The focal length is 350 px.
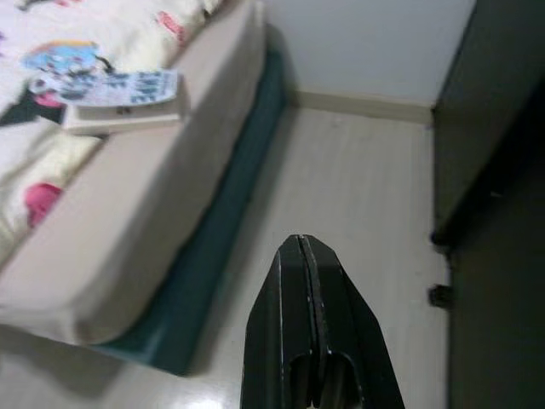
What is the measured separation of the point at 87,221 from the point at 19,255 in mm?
101

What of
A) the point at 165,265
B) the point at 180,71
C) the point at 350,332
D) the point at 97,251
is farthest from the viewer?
the point at 180,71

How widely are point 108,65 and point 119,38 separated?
0.254 ft

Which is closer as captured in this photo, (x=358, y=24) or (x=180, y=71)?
(x=180, y=71)

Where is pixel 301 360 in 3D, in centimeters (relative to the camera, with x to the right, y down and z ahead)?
(0.5, 2.9, 6.5)

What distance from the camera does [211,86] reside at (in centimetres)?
71.2

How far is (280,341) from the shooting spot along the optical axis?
0.221 feet

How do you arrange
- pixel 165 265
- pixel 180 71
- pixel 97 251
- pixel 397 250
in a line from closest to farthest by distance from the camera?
pixel 97 251, pixel 165 265, pixel 180 71, pixel 397 250

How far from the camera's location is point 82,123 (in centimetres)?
60.7

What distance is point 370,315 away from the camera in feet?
0.250

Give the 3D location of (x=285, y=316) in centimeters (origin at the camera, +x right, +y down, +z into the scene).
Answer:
(0.2, 2.3, 7.2)

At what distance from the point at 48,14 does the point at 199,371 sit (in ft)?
2.880

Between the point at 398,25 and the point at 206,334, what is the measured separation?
0.900 metres

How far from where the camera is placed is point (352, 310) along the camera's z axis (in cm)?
7.6

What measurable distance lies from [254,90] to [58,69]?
17.13 inches

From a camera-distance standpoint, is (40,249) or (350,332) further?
(40,249)

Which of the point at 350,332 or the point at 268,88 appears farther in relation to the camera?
the point at 268,88

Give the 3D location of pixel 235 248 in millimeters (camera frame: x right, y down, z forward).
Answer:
(-105, 113, 917)

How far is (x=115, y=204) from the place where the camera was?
0.550 meters

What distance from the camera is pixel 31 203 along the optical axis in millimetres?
535

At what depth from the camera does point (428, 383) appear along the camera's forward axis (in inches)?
28.82

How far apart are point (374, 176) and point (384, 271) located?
0.289m

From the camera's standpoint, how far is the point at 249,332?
76 millimetres
